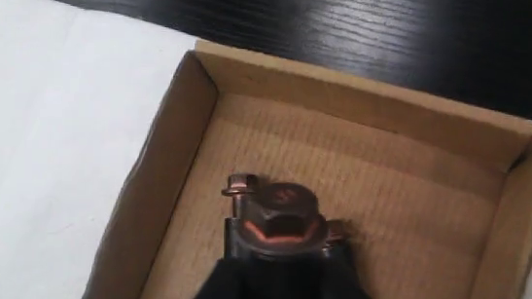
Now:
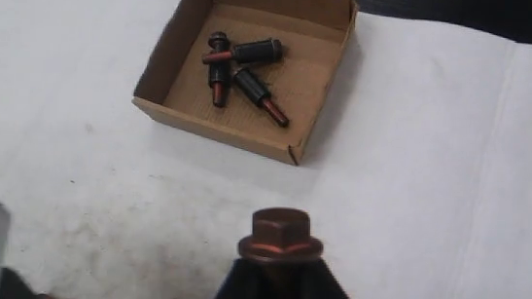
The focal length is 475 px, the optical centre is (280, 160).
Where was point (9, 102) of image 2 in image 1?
out of view
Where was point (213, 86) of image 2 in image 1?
hidden
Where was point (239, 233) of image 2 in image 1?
out of view
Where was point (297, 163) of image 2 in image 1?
out of view
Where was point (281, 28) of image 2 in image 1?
[358, 155]
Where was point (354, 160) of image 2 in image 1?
out of view
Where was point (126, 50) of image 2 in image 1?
[71, 186]
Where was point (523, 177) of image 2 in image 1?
out of view
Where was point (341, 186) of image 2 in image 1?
out of view
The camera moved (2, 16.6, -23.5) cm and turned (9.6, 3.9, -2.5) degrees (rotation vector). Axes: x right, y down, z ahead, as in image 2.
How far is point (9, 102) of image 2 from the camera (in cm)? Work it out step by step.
Match in image 1: out of view, so can't triangulate
Depth by eye ≈ 49.0 cm
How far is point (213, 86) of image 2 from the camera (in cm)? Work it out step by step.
Match in image 1: hidden, so can't triangulate
Depth by eye ≈ 44.4 cm
